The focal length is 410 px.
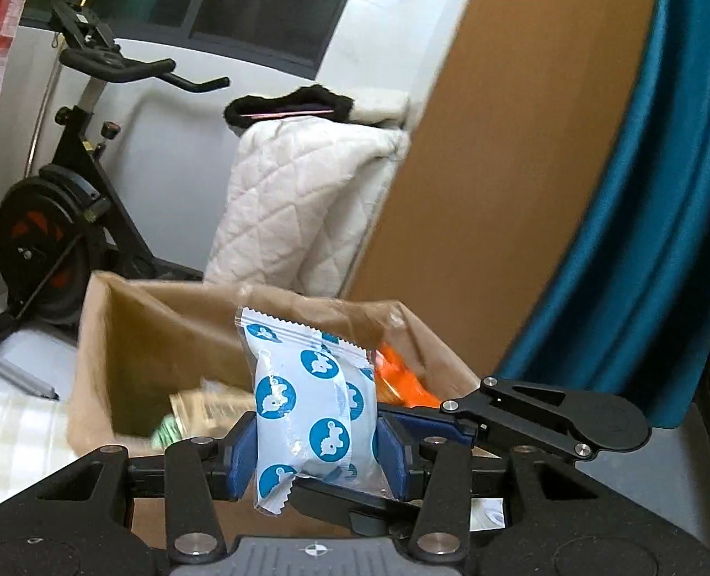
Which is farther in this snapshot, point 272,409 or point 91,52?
point 91,52

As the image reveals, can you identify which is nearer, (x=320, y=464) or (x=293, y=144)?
(x=320, y=464)

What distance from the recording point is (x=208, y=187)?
1.189 metres

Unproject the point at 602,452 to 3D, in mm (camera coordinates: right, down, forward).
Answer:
(89, 55, 119)

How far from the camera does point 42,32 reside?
34.46 inches

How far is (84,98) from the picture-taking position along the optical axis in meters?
0.839

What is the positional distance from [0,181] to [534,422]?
1556 mm

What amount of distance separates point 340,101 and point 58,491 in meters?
0.846

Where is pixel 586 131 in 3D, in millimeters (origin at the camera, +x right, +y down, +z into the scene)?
(364, -251, 543)

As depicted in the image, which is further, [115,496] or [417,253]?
[417,253]

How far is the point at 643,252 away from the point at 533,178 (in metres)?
0.214

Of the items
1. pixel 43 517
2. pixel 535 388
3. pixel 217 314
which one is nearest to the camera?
pixel 43 517

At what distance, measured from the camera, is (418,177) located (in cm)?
59.2

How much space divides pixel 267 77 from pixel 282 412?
3.873ft

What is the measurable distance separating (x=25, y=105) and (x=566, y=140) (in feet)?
4.989

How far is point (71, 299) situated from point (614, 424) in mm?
1280

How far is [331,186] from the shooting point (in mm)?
734

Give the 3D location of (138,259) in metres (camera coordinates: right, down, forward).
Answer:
(-0.562, -0.083, 0.979)

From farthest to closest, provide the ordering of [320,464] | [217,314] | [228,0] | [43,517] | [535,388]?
[228,0], [217,314], [535,388], [320,464], [43,517]

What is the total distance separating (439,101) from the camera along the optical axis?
0.551 meters

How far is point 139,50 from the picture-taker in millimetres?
1049

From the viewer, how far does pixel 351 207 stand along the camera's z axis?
782 mm

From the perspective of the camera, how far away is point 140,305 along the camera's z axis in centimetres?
28.9
